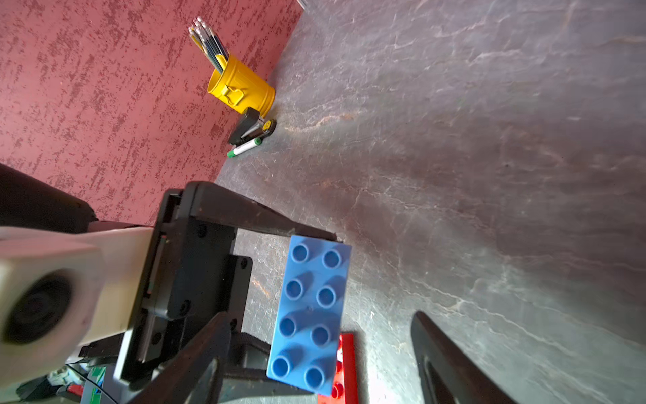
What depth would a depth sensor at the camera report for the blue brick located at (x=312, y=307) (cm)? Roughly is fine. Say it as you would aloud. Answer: eleven centimetres
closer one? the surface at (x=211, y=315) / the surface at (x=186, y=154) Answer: the surface at (x=211, y=315)
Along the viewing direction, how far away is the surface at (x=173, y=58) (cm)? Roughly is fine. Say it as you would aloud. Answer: fifty-three centimetres
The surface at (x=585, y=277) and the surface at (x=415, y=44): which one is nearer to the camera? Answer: the surface at (x=585, y=277)
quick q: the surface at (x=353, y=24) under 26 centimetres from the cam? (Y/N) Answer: N
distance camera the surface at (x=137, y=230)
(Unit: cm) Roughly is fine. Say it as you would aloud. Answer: thirteen centimetres
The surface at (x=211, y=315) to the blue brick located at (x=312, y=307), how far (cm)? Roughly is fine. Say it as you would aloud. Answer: eight centimetres
